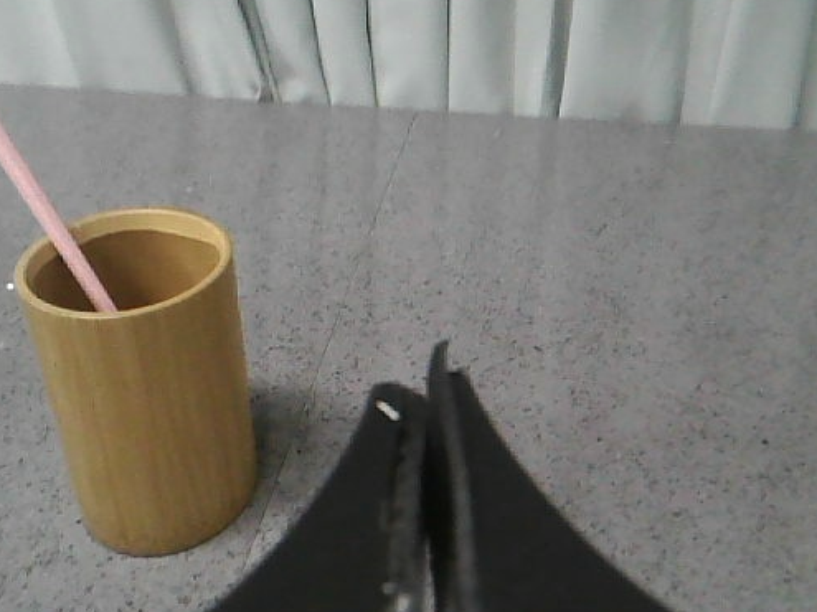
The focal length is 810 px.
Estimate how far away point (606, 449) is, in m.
0.411
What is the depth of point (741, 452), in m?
0.410
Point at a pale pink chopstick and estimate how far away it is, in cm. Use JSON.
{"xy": [17, 172], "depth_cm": 32.3}
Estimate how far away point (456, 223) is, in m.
0.608
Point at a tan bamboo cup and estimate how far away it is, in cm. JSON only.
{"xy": [139, 380], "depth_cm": 30.8}
